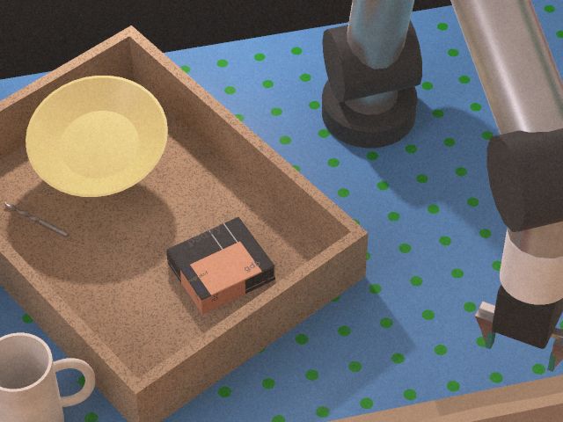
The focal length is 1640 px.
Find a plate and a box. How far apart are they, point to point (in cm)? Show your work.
Plate: at (96, 135), depth ≈ 178.4 cm
Box: at (221, 265), depth ≈ 171.6 cm
Difference across the image ≈ 19.6 cm
Depth difference = 178.4 − 171.6 = 6.8 cm
Straight-line distance = √(difference across the image² + depth difference²) = √(19.6² + 6.8²) = 20.7 cm
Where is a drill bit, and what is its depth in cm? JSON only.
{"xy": [39, 221], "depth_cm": 178.0}
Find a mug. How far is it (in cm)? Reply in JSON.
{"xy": [25, 370], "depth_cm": 161.0}
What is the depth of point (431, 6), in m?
2.225
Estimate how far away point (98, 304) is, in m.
1.716
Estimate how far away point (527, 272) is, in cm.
140.4
